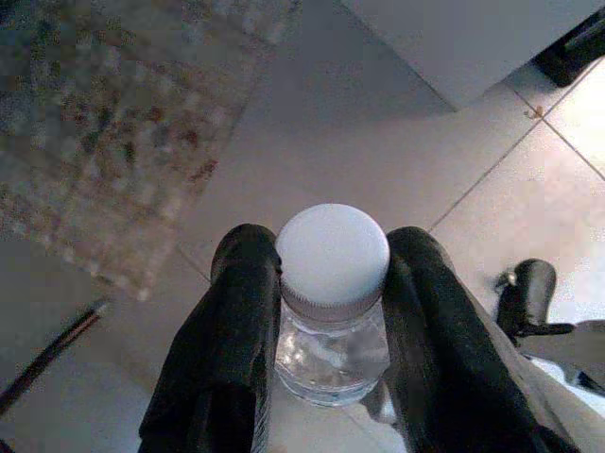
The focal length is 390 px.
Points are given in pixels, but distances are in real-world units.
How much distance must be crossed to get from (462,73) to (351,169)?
8.19 inches

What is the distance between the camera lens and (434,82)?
58.9 centimetres

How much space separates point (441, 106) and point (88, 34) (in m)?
0.599

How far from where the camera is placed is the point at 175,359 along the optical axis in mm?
62

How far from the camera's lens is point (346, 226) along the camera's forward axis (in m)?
0.094

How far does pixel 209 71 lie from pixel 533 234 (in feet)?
1.936

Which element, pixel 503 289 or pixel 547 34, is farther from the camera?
pixel 503 289

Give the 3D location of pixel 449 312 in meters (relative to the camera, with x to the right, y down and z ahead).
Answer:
(0.024, 0.015, 0.064)

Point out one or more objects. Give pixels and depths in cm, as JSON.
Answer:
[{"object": "white cap", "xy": [331, 253], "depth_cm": 9.0}]

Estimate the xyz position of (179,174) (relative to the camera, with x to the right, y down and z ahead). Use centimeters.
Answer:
(-20.8, -8.6, 64.3)

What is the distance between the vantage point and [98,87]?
646mm

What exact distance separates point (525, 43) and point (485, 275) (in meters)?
0.358

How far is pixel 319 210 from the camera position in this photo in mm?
97

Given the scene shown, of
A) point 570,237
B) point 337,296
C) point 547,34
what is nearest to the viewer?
point 337,296

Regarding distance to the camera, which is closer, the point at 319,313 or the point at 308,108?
the point at 319,313

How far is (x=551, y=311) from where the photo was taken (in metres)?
0.614

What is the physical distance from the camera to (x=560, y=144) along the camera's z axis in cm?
60.4

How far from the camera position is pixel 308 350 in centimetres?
11.2
